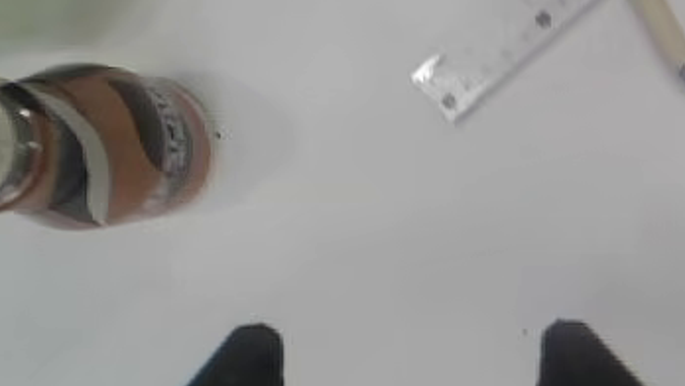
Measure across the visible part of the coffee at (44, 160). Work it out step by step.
Physical size ≈ 4.5 cm
Edge pixels: (44, 71), (44, 221)
Apparent size = 221 − 71 = 150 px
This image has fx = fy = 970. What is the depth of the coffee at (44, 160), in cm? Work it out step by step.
Distance from the camera = focal length × physical size / apparent size = 970 × 4.5 / 150 = 29.1 cm
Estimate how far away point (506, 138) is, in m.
0.390
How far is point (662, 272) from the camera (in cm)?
38.3
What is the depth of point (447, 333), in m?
0.391
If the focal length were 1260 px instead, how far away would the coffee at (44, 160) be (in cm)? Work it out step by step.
Distance from the camera = focal length × physical size / apparent size = 1260 × 4.5 / 150 = 37.8 cm
